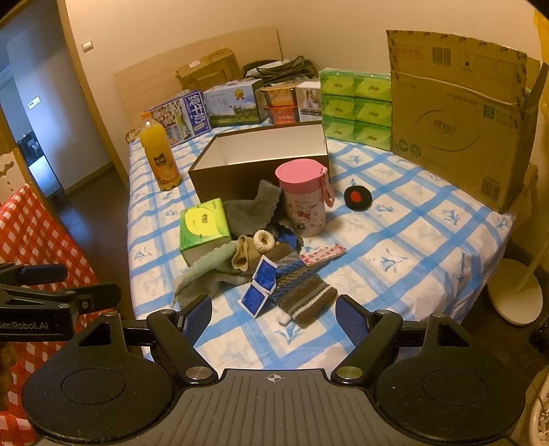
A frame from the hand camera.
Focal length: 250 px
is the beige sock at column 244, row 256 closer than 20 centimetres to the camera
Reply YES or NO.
NO
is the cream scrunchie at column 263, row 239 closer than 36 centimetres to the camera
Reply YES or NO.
NO
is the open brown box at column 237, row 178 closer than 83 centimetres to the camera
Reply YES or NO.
YES
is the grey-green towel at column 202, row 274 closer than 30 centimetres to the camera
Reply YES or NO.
NO
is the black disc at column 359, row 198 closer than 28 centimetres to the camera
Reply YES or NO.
NO
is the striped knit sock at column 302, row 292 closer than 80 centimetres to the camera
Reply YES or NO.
YES
